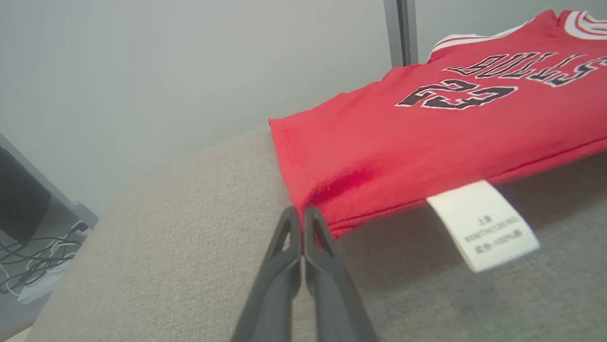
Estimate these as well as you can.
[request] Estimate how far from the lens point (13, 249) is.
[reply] The camera is 109.4 centimeters from point (13, 249).
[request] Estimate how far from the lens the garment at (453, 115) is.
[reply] The camera is 22.6 centimeters from the garment at (453, 115).
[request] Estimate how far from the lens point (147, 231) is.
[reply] The camera is 29.0 centimeters from point (147, 231).
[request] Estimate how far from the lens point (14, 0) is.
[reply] The camera is 53.1 centimeters from point (14, 0).
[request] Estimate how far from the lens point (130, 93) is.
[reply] The camera is 64.8 centimeters from point (130, 93).
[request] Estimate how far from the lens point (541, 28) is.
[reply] The camera is 32.5 centimeters from point (541, 28).
